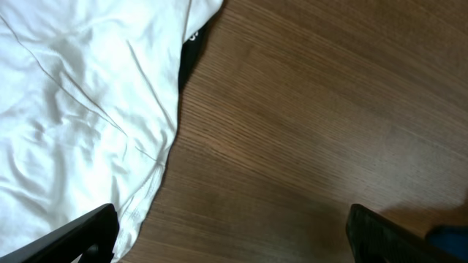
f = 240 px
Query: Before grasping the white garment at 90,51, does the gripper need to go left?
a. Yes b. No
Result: a
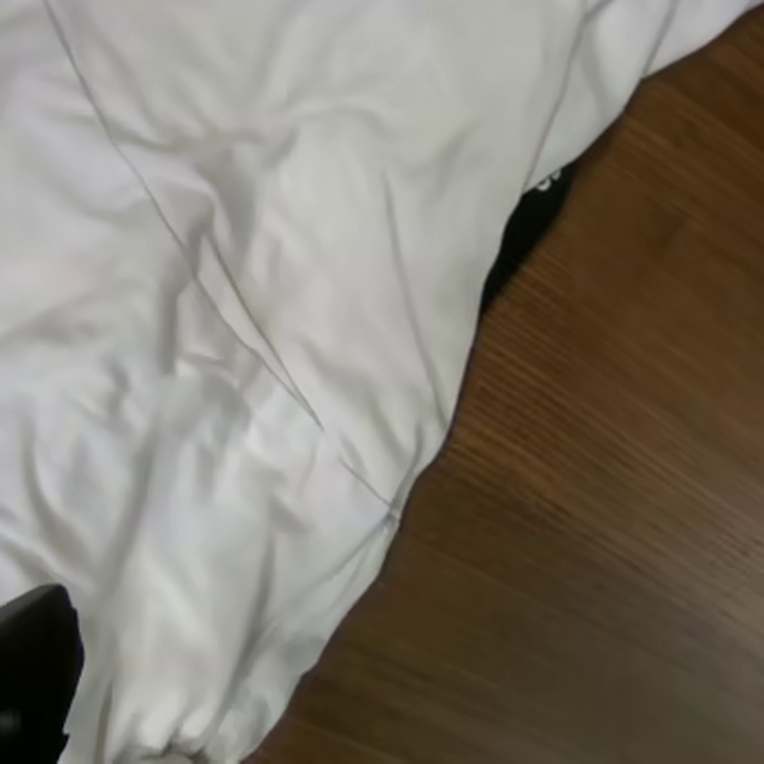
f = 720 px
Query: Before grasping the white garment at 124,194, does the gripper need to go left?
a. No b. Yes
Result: b
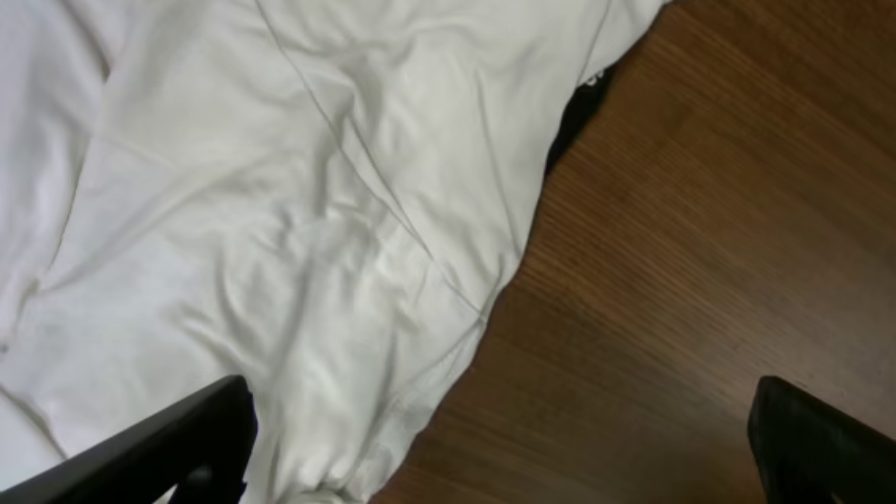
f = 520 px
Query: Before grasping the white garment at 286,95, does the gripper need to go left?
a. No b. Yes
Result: b
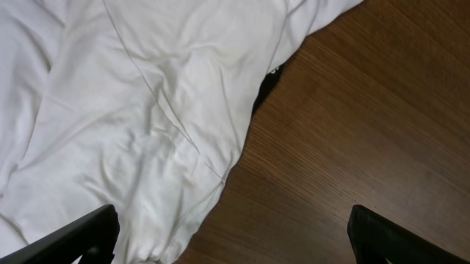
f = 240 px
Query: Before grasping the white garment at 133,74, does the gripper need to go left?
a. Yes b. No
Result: a
